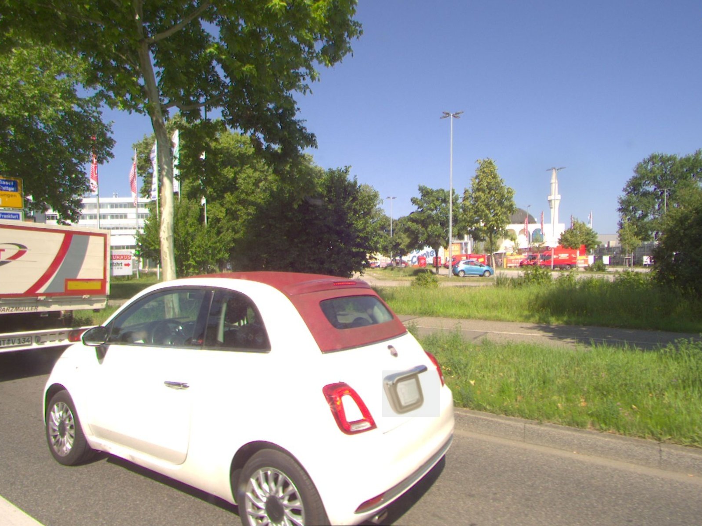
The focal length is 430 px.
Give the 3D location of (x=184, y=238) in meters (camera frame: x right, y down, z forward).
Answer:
(-8.56, -1.21, 22.30)

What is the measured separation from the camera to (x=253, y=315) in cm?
247

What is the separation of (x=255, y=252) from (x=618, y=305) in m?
13.4

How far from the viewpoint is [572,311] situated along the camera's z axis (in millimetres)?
11762

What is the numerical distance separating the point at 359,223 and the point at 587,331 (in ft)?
31.0

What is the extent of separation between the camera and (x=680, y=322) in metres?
9.89

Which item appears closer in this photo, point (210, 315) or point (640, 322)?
point (210, 315)

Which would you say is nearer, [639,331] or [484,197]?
[639,331]

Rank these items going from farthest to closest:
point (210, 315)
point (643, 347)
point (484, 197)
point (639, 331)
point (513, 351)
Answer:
1. point (484, 197)
2. point (639, 331)
3. point (643, 347)
4. point (513, 351)
5. point (210, 315)

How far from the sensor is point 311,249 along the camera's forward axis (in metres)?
16.5

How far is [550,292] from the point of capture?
12.6 meters

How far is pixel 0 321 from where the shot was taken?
26.2 feet

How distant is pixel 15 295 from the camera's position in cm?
601

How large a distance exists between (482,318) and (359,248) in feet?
20.8

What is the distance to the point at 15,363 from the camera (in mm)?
7448

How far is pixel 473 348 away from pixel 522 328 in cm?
333

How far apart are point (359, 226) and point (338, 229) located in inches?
33.5

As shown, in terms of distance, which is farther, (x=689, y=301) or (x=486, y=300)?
(x=486, y=300)

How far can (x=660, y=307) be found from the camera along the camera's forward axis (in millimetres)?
10796

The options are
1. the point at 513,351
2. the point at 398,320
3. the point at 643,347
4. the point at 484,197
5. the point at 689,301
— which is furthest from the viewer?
the point at 484,197

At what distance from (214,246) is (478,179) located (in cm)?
1437

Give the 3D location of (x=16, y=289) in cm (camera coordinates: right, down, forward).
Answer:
(-486, 37, 630)

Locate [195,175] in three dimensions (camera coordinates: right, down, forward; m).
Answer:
(-5.01, -2.73, 14.02)
